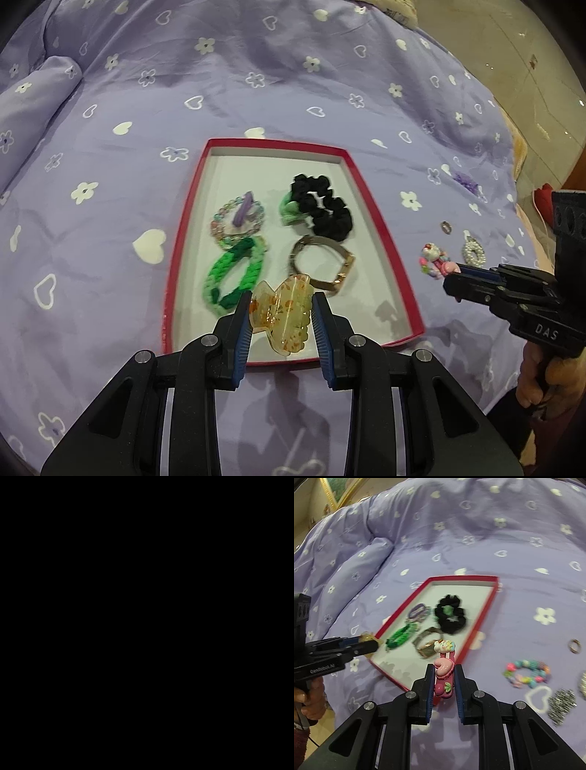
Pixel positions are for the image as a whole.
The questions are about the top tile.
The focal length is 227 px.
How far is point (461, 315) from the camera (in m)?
0.202
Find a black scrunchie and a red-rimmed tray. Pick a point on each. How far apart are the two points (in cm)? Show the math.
Black scrunchie: pixel (322, 211), depth ≈ 23.3 cm
Red-rimmed tray: pixel (183, 234), depth ≈ 19.9 cm
Difference across the image ≈ 13.7 cm
Depth difference = 23.3 − 19.9 = 3.4 cm
Straight-line distance = √(difference across the image² + depth difference²) = √(13.7² + 3.4²) = 14.1 cm
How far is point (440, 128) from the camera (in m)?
0.486
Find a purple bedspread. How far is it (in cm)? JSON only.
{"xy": [256, 73], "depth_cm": 38.3}
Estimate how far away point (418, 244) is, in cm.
27.1
